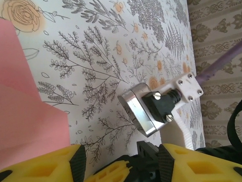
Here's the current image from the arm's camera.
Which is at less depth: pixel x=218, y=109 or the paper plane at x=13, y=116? paper plane at x=13, y=116
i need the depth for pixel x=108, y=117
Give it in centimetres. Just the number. 18.9
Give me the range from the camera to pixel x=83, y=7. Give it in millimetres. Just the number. 176
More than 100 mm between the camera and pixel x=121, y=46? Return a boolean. True
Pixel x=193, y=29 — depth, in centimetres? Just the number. 61.1
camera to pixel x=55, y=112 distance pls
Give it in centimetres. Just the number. 13.6
